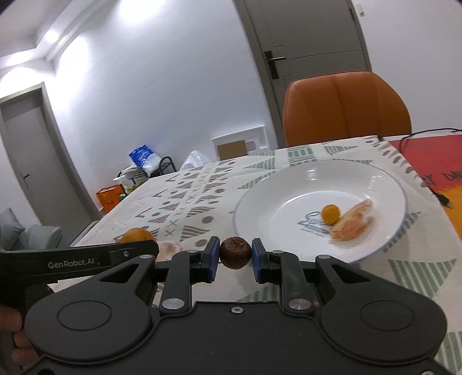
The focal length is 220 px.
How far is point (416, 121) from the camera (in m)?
0.85
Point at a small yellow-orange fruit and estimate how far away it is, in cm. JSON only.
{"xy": [331, 213], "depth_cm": 23.1}
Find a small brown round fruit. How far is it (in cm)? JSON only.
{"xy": [235, 252], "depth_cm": 12.0}
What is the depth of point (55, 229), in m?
1.16
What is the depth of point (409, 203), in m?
0.21
